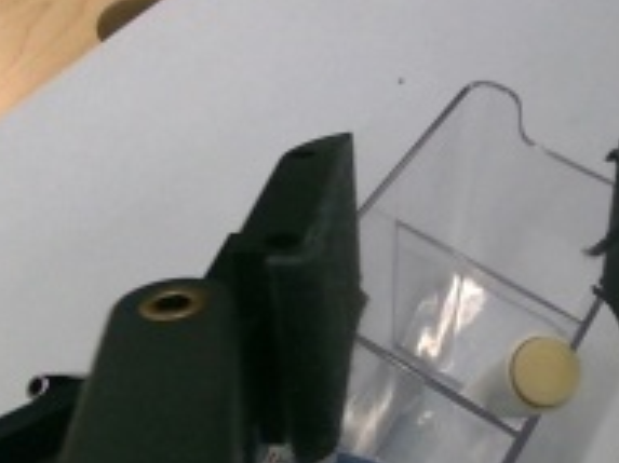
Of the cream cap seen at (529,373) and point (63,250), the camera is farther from point (63,250).
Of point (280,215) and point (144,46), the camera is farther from point (144,46).
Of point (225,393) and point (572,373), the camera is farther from point (572,373).
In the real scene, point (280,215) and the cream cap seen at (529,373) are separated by 4.5 centimetres, point to point.
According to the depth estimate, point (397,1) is 37.3 centimetres from the camera.
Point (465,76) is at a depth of 33.9 centimetres.
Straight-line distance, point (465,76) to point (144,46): 15.5 centimetres.
